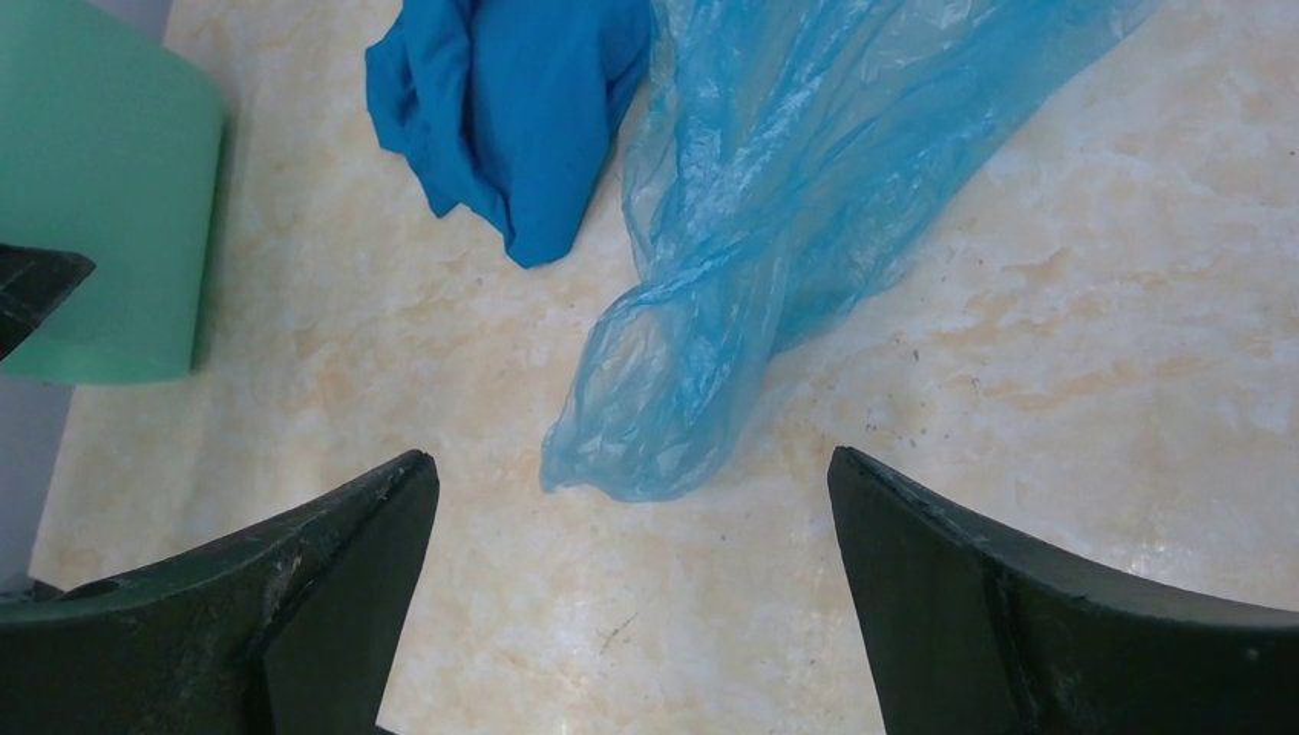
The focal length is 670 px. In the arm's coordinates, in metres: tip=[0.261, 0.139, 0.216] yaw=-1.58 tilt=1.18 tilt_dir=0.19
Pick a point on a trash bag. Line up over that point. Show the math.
Trash bag: at (837, 106)
Where the gripper would land: (816, 510)
Gap right in the picture ~ 0.040 m
Gap up in the picture ~ 0.136 m
Picture right, in the arm's axes = (cos(yaw), sin(yaw)) = (cos(-1.58), sin(-1.58)) = (-0.009, -1.000)
Picture up, in the arm's axes = (-sin(yaw), cos(yaw)) = (1.000, -0.009)
Move = gap right * picture right + gap up * picture up = 0.040 * (-0.009, -1.000) + 0.136 * (1.000, -0.009) = (0.136, -0.041) m
Goal = tip + move = (0.261, 0.139) + (0.136, -0.041) = (0.397, 0.098) m
Length of the move = sqrt(0.136**2 + (-0.041)**2) = 0.142 m
Lined up before moving (within 0.02 m)? 0.142 >= 0.02, so no
